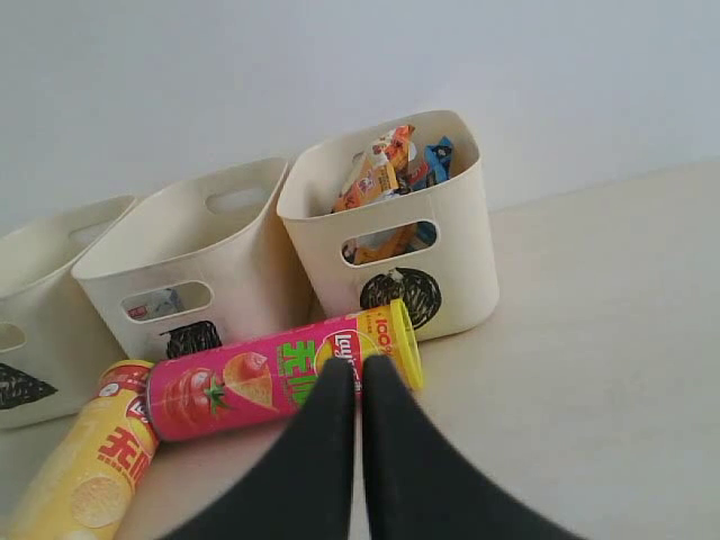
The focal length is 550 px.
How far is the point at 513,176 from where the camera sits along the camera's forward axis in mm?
652

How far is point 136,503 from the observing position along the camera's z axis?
16.45 inches

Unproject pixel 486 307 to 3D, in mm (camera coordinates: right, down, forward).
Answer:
(112, 52, 483)

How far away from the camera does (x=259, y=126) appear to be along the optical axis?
0.64 metres

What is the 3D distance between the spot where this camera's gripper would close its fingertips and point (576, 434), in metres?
0.29

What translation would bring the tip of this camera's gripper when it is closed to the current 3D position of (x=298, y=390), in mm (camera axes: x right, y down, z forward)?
(-44, 75, 295)

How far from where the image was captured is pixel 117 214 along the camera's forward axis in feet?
2.25

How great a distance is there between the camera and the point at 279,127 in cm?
63.7

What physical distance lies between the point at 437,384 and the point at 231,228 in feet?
1.14

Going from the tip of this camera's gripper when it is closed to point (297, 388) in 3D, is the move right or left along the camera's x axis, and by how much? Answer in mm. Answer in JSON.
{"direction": "left", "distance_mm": 45}

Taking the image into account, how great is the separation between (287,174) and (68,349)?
0.27 m

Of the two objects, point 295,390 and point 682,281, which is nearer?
point 295,390

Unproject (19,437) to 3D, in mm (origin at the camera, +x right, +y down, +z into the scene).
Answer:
(-327, 183, 541)

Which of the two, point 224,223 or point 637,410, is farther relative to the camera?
point 224,223

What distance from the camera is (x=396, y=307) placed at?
0.43 m

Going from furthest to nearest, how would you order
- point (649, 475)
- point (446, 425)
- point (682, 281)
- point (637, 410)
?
1. point (682, 281)
2. point (446, 425)
3. point (637, 410)
4. point (649, 475)

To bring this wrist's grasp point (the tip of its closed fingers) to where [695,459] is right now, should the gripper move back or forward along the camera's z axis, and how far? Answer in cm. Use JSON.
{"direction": "forward", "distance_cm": 20.0}

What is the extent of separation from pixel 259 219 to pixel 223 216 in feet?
0.77

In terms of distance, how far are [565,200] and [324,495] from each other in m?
0.63

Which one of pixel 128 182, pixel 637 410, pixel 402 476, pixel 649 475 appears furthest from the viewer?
pixel 128 182

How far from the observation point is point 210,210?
678mm

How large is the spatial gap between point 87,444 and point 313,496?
1.264 feet

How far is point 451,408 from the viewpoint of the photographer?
0.41 metres

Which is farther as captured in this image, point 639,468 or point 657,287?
point 657,287

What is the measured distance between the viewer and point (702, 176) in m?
0.60

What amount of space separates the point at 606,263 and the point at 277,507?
50.7 cm

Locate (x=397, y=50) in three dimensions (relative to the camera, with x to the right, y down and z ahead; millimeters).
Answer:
(42, -210, 591)
